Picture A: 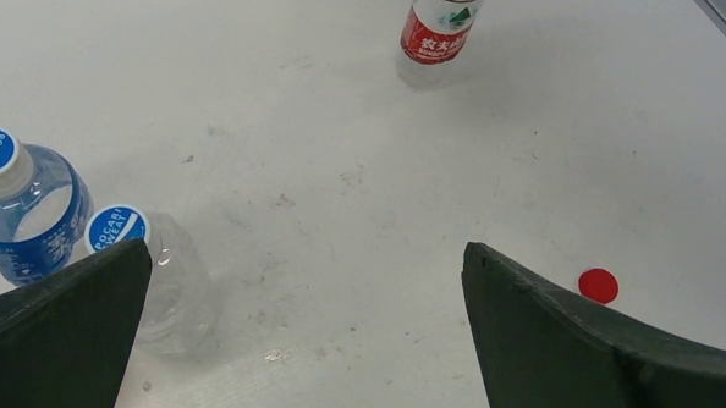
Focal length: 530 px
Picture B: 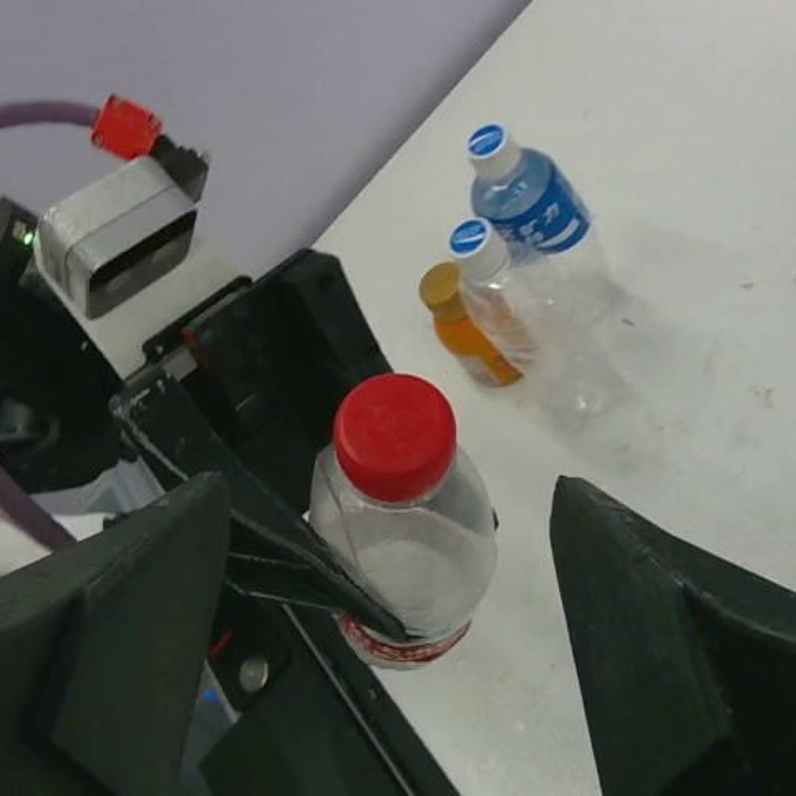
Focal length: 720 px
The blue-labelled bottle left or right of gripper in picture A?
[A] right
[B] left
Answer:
B
